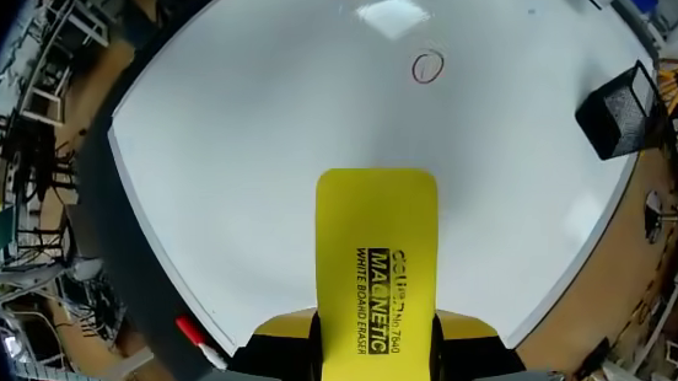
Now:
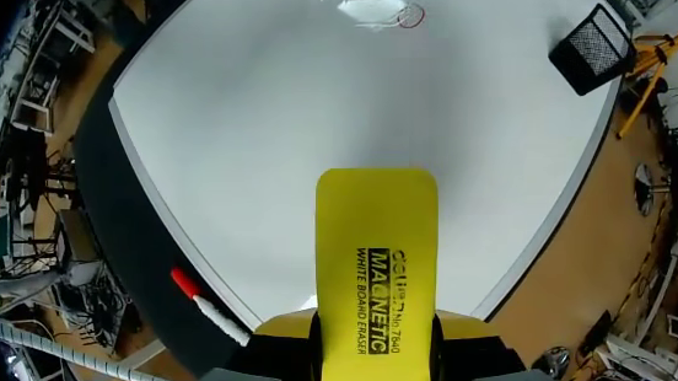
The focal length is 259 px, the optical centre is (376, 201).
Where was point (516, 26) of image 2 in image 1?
[543, 77]
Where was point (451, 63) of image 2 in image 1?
[468, 129]
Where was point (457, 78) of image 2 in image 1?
[473, 148]
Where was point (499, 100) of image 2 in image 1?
[516, 174]
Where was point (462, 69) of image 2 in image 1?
[480, 137]
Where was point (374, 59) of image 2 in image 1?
[382, 123]
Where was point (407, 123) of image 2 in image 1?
hidden
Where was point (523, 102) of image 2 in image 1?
[542, 174]
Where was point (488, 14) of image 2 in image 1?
[514, 62]
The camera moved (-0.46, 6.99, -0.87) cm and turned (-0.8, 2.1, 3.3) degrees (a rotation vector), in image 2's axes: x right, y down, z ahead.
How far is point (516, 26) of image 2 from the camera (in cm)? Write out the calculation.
In image 1: (543, 77)
Lens distortion: too large to triangulate
Depth ≈ 24.4 cm
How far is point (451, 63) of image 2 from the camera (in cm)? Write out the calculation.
In image 1: (468, 129)
Lens distortion: too large to triangulate
Depth ≈ 23.6 cm
